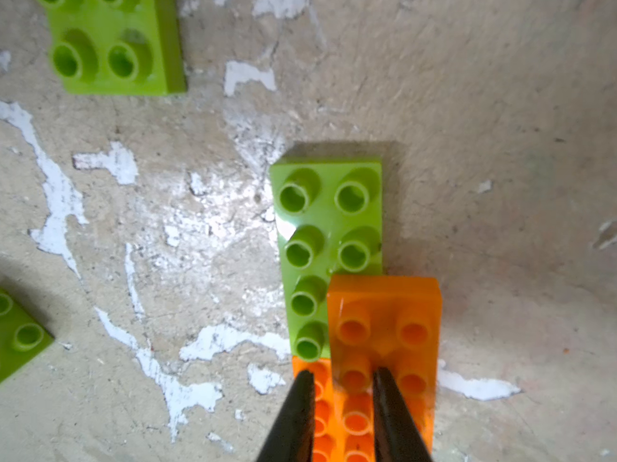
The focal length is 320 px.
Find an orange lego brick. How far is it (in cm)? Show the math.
Location: (382, 310)
Endpoints: (332, 357), (436, 365)
Size in pixels = sqrt((436 - 332)^2 + (365 - 357)^2) = 104 px
True size ≈ 3.0 cm
Distance from the camera = focal length * true size / size in pixels = 320 * 3.0 / 104 = 9.2 cm
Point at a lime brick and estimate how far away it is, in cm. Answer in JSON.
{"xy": [324, 193], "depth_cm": 9.1}
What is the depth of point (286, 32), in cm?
8.8
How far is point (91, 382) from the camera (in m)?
0.15
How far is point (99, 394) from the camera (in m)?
0.15
